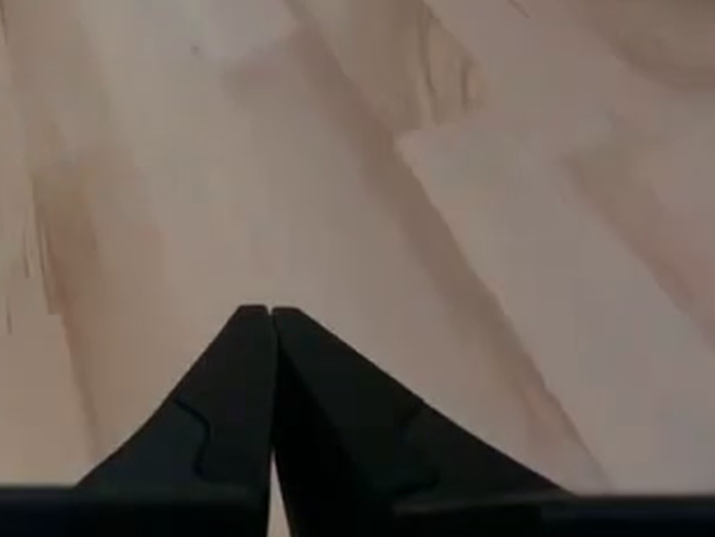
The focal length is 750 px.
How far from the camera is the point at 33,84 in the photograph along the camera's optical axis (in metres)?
0.332

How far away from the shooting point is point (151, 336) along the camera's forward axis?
255mm

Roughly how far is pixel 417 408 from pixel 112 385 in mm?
194

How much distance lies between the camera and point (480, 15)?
1.054ft

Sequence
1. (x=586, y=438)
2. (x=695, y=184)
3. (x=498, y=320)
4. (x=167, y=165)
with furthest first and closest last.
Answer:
(x=167, y=165) → (x=695, y=184) → (x=498, y=320) → (x=586, y=438)

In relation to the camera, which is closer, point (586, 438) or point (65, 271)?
point (586, 438)

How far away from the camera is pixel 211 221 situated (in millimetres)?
279

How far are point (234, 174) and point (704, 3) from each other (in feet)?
0.632

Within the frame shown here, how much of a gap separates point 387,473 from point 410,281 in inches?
7.69

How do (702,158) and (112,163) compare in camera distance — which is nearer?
(702,158)

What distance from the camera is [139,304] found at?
0.263 metres

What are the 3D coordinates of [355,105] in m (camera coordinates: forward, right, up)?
(0.302, -0.002, 0.066)

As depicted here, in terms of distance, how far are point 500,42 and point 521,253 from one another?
0.328 feet

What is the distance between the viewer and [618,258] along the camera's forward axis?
25.7 cm

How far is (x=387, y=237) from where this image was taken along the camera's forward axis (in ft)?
0.881

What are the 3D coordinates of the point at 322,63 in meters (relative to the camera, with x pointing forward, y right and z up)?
(0.317, -0.015, 0.087)

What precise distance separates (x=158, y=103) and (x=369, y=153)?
0.098 meters

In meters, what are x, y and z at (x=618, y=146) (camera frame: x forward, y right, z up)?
(0.280, 0.089, 0.043)

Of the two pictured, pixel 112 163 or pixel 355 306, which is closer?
pixel 355 306

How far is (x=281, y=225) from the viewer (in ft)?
0.902

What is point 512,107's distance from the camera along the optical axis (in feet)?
0.962

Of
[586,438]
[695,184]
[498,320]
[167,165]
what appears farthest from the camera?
[167,165]

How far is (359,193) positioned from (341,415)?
8.23 inches
